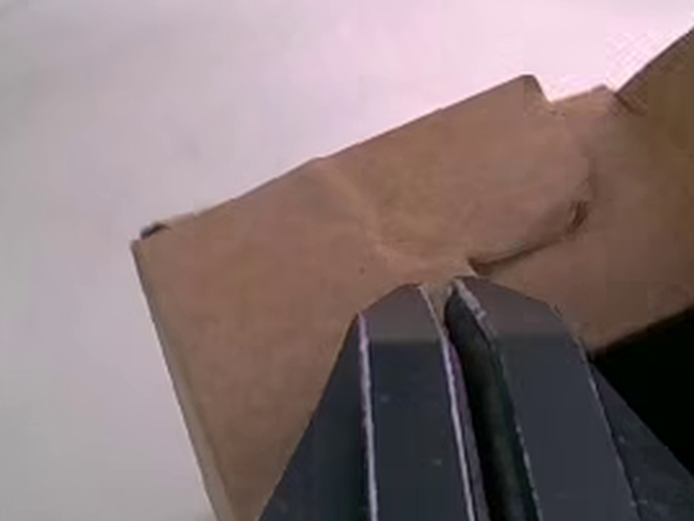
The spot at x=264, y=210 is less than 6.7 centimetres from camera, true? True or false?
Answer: False
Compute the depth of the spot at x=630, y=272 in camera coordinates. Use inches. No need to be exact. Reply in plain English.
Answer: Along the camera's viewing axis, the spot at x=630, y=272 is 4 inches out.
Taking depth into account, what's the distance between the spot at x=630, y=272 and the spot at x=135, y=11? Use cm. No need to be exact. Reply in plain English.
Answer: Going straight from the spot at x=630, y=272 to the spot at x=135, y=11 covers 19 centimetres.
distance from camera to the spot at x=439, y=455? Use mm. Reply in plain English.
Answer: The distance from the camera to the spot at x=439, y=455 is 67 millimetres.
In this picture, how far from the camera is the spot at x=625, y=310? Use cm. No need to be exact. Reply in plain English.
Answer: In this image, the depth of the spot at x=625, y=310 is roughly 11 centimetres.
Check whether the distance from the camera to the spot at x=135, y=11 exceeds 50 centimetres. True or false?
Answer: False
